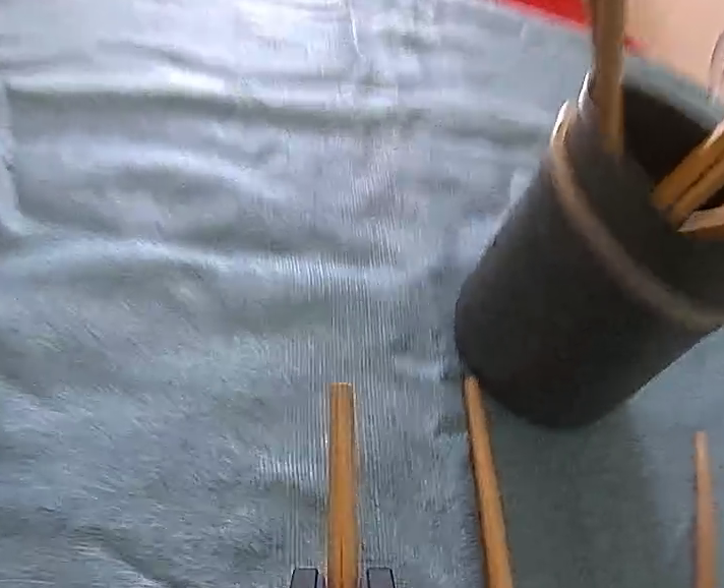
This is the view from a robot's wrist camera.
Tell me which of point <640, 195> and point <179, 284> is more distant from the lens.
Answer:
point <179, 284>
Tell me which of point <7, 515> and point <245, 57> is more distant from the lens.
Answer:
point <245, 57>
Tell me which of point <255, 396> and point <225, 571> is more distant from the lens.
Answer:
point <255, 396>
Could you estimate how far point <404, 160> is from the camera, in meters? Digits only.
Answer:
0.286
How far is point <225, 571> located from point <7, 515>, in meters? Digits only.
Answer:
0.064
